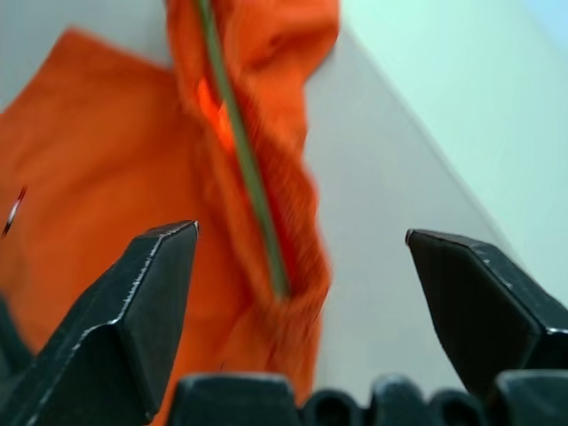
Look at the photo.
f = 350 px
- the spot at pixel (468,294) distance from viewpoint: 7.2 centimetres
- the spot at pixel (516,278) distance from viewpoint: 6.5 centimetres
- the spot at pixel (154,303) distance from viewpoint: 6.7 centimetres
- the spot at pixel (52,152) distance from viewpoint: 24.7 centimetres
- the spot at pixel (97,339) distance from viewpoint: 5.5 centimetres
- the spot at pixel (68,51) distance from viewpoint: 27.0 centimetres
